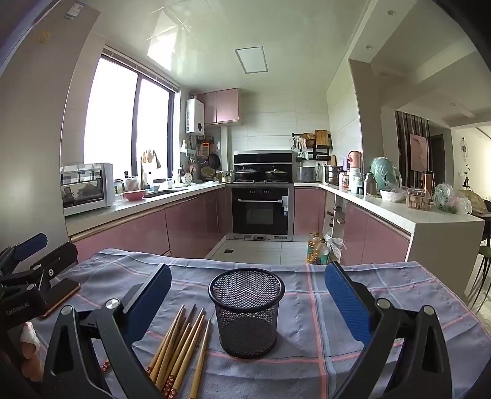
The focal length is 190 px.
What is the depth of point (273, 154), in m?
2.695
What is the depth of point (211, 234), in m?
2.108
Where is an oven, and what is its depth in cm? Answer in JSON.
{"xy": [261, 207], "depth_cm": 247.8}
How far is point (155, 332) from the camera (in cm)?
22.3
